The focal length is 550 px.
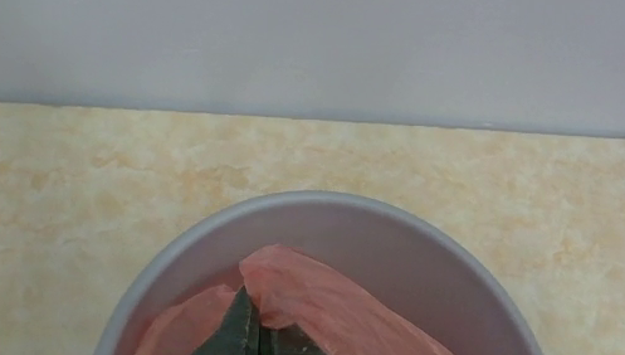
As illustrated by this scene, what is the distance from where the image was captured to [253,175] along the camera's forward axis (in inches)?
23.80

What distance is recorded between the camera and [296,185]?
2.021 feet

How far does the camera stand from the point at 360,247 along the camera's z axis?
0.332 metres

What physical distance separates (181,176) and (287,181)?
11.8 cm

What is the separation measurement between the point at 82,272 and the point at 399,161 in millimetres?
387

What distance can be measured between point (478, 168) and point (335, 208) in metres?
0.453

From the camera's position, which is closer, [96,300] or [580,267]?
[96,300]

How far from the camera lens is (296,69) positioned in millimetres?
588

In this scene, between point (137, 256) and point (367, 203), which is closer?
point (367, 203)

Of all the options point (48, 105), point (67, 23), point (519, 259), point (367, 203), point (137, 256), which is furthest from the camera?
point (519, 259)

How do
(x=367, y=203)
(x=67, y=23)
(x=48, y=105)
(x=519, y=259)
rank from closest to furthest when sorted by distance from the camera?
(x=367, y=203), (x=67, y=23), (x=48, y=105), (x=519, y=259)

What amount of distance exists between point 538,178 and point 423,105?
0.633ft

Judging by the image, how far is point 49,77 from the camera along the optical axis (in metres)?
0.537

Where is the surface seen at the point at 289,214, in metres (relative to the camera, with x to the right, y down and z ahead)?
(-0.013, 0.021, 0.301)

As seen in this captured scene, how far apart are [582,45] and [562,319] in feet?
1.012

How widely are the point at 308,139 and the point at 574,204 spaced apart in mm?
366

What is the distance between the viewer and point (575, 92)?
2.322 ft

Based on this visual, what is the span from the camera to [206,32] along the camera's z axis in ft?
1.704

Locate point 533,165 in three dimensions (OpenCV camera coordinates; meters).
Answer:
(0.289, -0.014, 0.748)

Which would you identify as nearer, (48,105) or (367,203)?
(367,203)

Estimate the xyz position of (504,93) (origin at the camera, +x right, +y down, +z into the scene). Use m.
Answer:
(0.229, -0.099, 0.688)

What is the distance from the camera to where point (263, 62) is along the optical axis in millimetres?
569

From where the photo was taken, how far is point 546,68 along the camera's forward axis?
65.4cm
